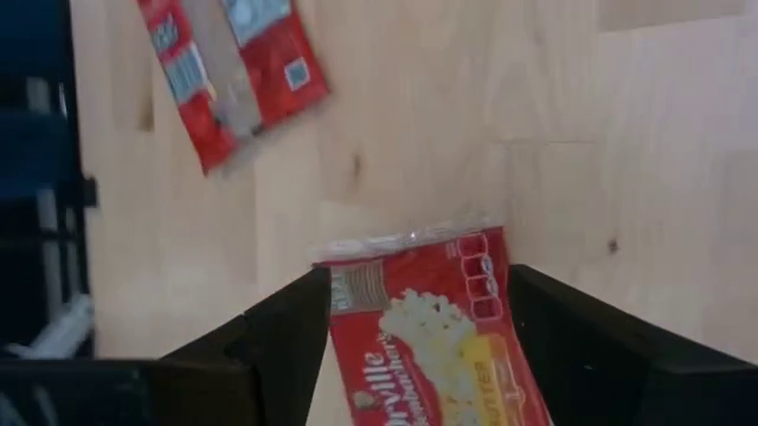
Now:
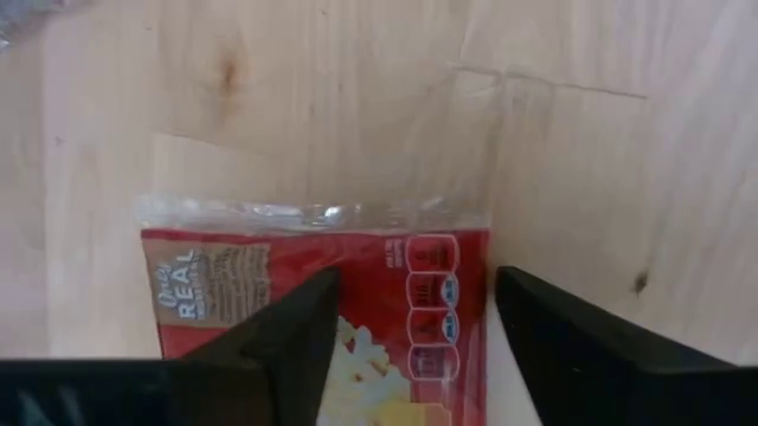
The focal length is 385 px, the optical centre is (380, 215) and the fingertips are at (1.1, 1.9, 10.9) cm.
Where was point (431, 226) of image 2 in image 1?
[469, 231]
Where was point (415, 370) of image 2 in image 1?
[476, 315]
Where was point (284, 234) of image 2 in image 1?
[390, 252]
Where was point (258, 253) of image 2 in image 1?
[377, 265]
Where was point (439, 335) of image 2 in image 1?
[486, 291]
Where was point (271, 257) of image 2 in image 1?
[384, 265]
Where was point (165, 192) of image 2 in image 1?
[324, 238]
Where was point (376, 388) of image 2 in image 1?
[456, 330]
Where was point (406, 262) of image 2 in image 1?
[459, 252]
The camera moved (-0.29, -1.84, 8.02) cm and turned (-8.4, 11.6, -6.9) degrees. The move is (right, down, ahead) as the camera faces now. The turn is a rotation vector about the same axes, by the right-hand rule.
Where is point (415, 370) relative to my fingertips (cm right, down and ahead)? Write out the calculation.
Same point in image 1: (476, 315)
Lens distortion: small
Without the rotation = (476, 315) rotated by (8.4, -11.6, 6.9) degrees = (386, 260)
Shift in y = 260 − 370 = -110 px
Pixels from centre = 260 − 215 = 45 px
Depth = (focal length × move down − pixels from centre × move ahead) / shift = (385 × (-1.84) − 45 × 8.02) / (-110) = (-708.4 − 360.9) / (-110) = -1069.3 / (-110) = 9.7 cm
Right of the camera = (x − centre x) × depth / focal length = (415 − 380) × 9.7 / 385 = 0.9 cm
Down from the camera = (y − centre y) × depth / focal length = (370 − 215) × 9.7 / 385 = 3.9 cm
Offset = (right, down, depth) − fingertips = (0.9, 3.9, 9.7) − (1.1, 1.9, 10.9) = (-0.2, 2.0, -1.2) cm
Would closing now pinch that exact spot? maybe
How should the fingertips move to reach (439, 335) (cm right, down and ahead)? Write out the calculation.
Same point in image 1: (486, 291)
Lens distortion: small
Without the rotation = (486, 291) rotated by (8.4, -11.6, 6.9) degrees = (398, 239)
Shift in y = 239 − 335 = -96 px
Pixels from centre = 239 − 215 = 24 px
Depth = (focal length × move down − pixels from centre × move ahead) / shift = (385 × (-1.84) − 24 × 8.02) / (-96) = (-708.4 − 192.48) / (-96) = -900.88 / (-96) = 9.4 cm
Right of the camera = (x − centre x) × depth / focal length = (439 − 380) × 9.4 / 385 = 1.4 cm
Down from the camera = (y − centre y) × depth / focal length = (335 − 215) × 9.4 / 385 = 2.9 cm
Offset = (right, down, depth) − fingertips = (1.4, 2.9, 9.4) − (1.1, 1.9, 10.9) = (0.3, 1.0, -1.5) cm
Would closing now pinch that exact spot? yes
